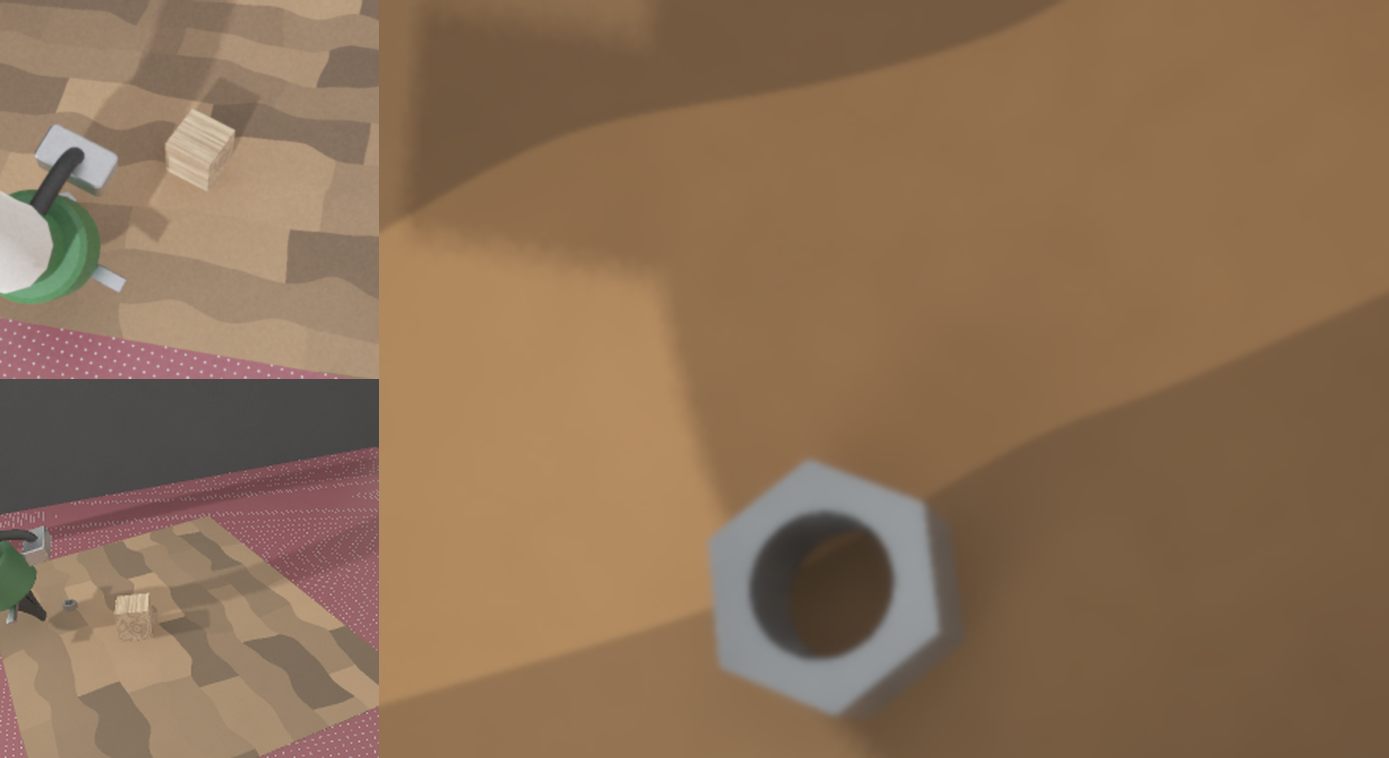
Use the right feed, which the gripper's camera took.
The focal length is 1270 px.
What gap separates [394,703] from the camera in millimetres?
127

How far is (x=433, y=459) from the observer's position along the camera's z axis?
13.4 centimetres

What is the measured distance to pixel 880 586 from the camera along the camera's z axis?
4.62 inches

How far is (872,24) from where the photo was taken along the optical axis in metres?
0.134
